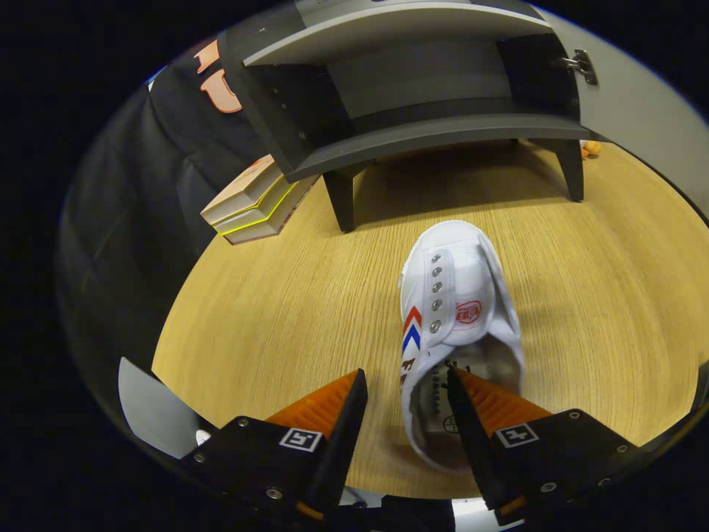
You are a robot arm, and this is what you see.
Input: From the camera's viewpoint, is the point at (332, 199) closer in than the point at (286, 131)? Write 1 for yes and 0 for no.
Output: 0
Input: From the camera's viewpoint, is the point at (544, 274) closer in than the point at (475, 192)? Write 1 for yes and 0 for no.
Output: 1
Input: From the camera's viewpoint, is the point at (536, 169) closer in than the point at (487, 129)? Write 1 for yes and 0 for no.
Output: 0
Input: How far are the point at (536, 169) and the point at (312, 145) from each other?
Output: ~32.4 centimetres
